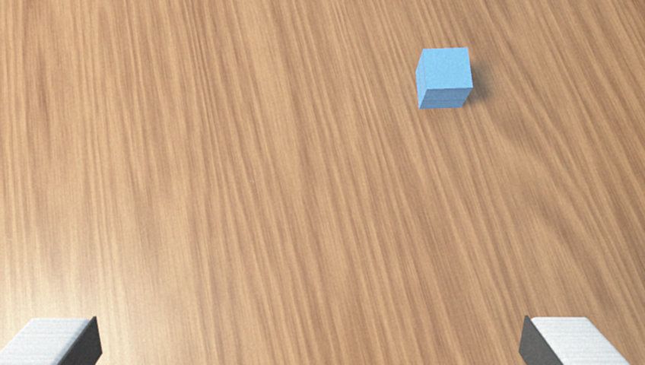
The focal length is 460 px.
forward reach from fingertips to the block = 0.279 m
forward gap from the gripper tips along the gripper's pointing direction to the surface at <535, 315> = 0.203 m
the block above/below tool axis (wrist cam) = 0.022 m up
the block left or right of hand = right
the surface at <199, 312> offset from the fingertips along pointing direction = 0.214 m
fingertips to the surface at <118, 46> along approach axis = 0.349 m
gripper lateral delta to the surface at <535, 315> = 0.160 m right
